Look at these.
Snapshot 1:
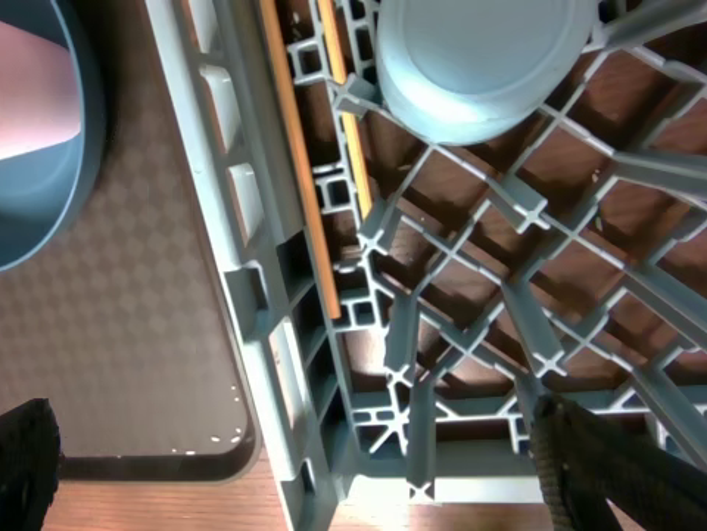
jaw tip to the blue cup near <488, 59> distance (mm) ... 114
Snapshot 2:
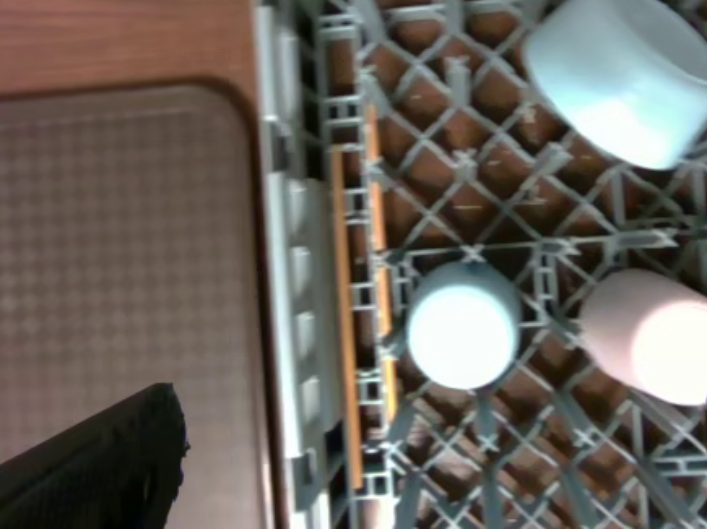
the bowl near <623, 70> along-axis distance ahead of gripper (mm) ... 201
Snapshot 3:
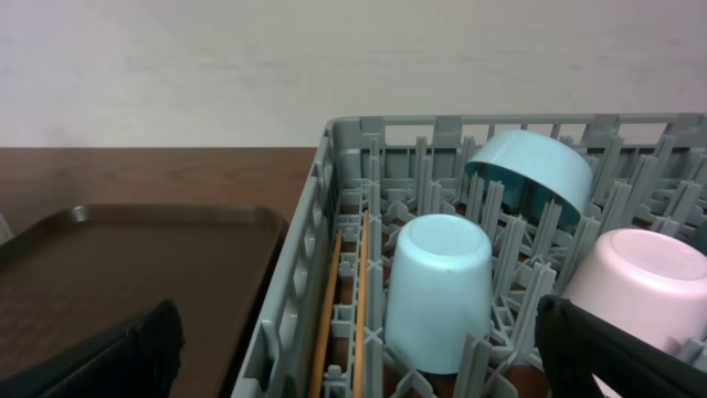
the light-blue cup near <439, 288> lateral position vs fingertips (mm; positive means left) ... -50
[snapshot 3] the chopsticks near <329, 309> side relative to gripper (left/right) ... left
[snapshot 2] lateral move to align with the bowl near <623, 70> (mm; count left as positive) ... -94
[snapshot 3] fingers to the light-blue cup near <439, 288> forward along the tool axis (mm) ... 94
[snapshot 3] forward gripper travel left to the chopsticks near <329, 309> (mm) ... 152
